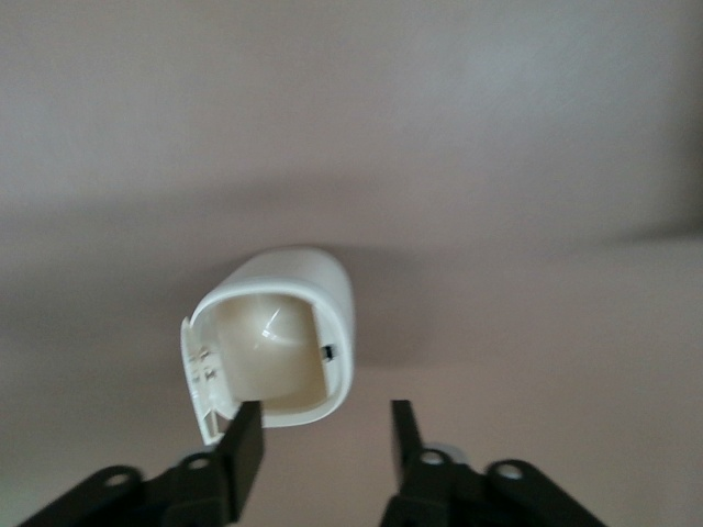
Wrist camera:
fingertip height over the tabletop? about 30.5 cm
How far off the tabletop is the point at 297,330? about 3.3 cm
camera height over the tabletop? about 43.5 cm
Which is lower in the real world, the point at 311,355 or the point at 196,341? the point at 311,355
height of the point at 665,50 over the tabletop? about 0.0 cm
